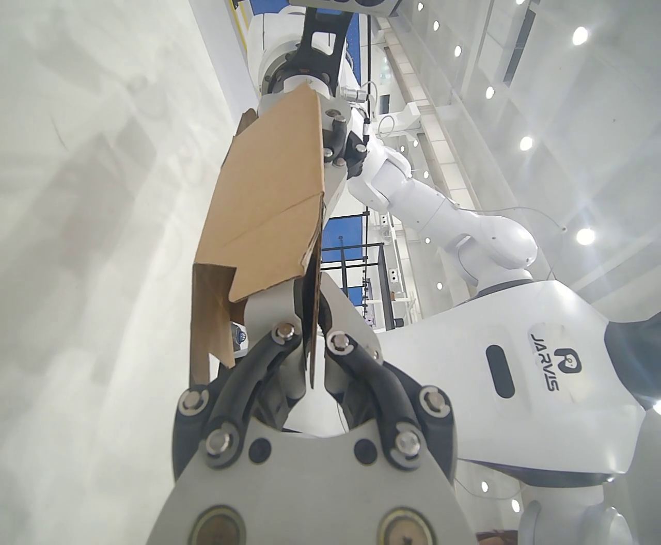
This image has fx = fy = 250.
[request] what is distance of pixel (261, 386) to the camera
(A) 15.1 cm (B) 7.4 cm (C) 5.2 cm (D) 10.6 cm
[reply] (B) 7.4 cm
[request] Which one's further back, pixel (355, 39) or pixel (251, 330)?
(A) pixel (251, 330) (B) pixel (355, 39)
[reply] (B) pixel (355, 39)
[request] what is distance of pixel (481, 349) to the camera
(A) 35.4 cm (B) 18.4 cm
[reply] (A) 35.4 cm
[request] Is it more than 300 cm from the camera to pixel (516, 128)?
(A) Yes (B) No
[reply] (A) Yes
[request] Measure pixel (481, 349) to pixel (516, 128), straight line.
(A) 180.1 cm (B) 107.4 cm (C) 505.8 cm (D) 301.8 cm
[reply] (C) 505.8 cm
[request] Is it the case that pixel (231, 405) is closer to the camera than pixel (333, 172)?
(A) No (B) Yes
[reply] (B) Yes
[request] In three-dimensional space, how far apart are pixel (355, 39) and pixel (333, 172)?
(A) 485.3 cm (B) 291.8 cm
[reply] (B) 291.8 cm
